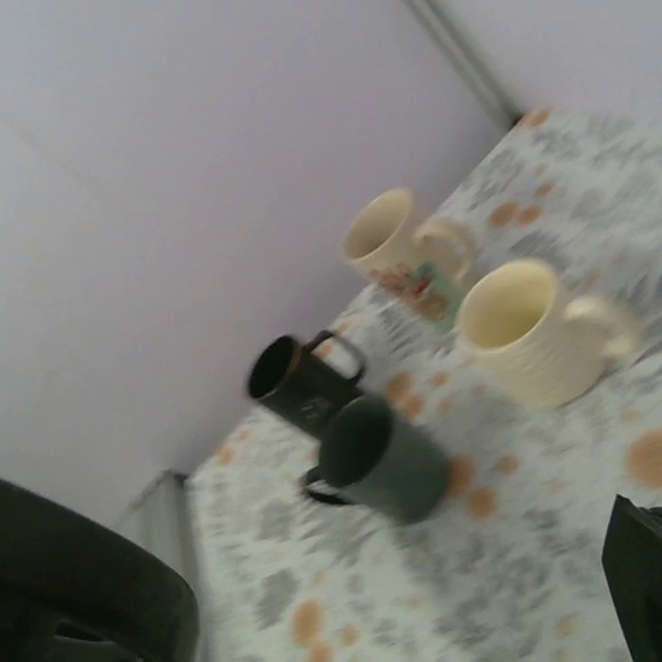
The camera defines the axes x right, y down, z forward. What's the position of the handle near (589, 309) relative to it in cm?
(18.5, -1.9, 42.8)
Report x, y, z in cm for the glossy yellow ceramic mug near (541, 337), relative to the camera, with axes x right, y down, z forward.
(15.4, 0.1, 44.0)
